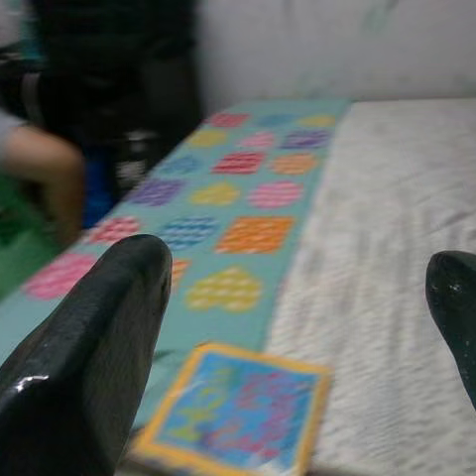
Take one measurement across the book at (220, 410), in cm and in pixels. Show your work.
Actual size: about 18.8 cm
Edges: (164, 398), (317, 432)
Apparent size = sqrt((317 - 164)^2 + (432 - 398)^2) = 157 px
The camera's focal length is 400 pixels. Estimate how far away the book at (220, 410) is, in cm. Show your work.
Distance from the camera = focal length * actual size / apparent size = 400 * 18.8 / 157 = 47.9 cm
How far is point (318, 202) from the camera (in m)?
0.88
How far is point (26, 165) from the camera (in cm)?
105.5
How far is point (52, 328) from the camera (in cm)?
6.2
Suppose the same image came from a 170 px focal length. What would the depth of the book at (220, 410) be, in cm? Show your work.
Distance from the camera = focal length * actual size / apparent size = 170 * 18.8 / 157 = 20.4 cm
